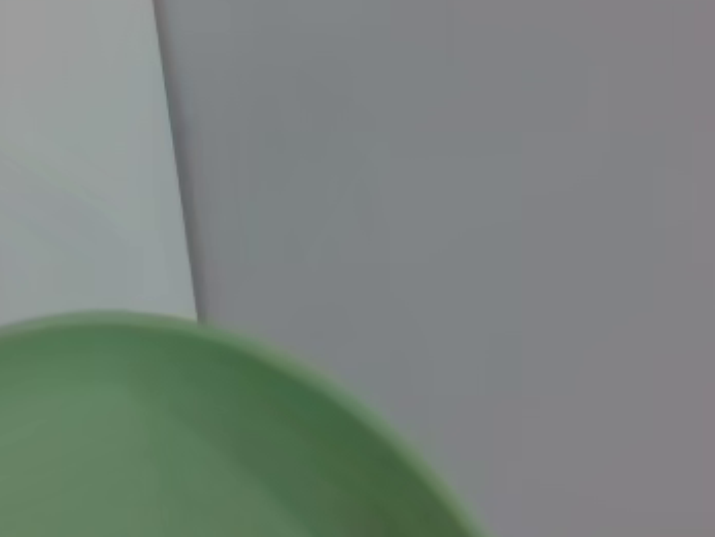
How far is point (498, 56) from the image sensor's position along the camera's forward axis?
20.60 inches

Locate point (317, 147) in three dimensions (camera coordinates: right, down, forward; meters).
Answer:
(-0.019, -0.057, 0.584)

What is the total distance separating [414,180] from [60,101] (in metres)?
0.176

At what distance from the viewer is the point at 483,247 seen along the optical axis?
20.24 inches

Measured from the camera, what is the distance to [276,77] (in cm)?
61.0

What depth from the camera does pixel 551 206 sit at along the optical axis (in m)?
0.496

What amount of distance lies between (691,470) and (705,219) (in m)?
0.088

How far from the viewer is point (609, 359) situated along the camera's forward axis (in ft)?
1.548

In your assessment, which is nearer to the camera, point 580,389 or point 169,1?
point 580,389

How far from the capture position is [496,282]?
0.508m

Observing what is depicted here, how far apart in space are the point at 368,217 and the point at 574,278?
110 mm

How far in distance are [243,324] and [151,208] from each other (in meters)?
0.073

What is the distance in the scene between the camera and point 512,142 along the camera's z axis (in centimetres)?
51.2

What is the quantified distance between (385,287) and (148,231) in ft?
0.419

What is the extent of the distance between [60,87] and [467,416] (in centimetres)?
25.1

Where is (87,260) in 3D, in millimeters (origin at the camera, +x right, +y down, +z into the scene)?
(-122, -4, 557)

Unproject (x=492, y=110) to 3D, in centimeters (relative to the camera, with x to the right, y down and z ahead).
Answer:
(5.6, -6.6, 52.2)

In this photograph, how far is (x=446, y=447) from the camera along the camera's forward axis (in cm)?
51.4

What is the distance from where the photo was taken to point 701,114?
1.510 feet
